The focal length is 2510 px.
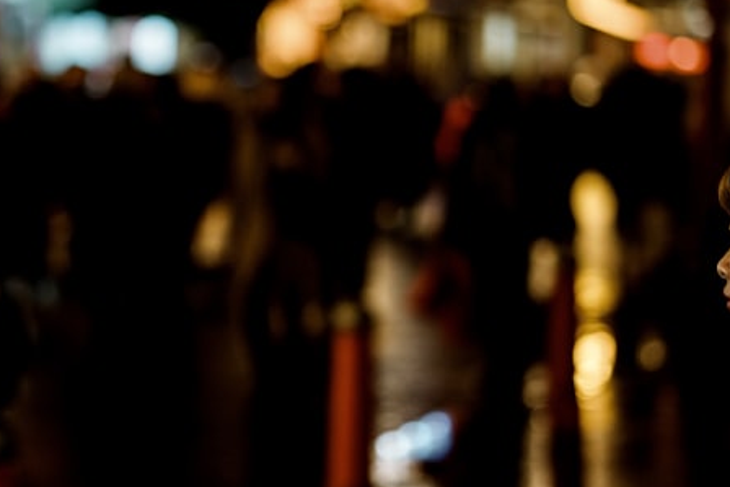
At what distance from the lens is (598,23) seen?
61.6 metres

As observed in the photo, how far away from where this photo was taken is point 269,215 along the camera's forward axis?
606 inches

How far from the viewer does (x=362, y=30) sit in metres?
47.8

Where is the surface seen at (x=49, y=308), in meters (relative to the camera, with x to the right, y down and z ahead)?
(-2.61, 0.54, 20.71)

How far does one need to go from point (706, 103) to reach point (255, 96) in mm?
3642

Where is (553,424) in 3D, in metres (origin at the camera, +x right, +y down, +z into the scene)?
(1.03, 0.99, 13.80)

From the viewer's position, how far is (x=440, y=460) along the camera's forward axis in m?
13.4

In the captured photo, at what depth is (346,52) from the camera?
45341 millimetres

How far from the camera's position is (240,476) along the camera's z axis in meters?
12.8

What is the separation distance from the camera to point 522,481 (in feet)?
41.4

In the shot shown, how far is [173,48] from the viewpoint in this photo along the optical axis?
3874cm

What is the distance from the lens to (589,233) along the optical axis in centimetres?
3566

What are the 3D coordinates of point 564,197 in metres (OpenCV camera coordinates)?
(1.23, -0.28, 15.53)

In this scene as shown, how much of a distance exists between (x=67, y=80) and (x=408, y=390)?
458cm

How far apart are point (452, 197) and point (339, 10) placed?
1184 inches

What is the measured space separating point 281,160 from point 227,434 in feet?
5.76

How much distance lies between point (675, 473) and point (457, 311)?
6.74 m
